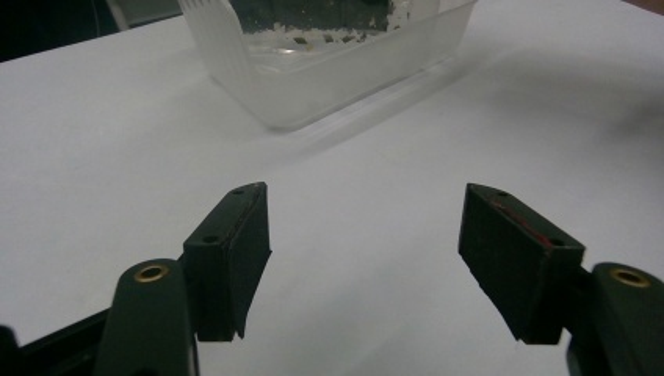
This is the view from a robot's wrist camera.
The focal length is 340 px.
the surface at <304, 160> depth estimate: 235 millimeters
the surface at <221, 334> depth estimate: 72 millimeters
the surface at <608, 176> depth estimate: 222 millimeters
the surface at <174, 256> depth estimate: 187 millimeters
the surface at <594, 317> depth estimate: 61 millimeters
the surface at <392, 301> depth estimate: 167 millimeters
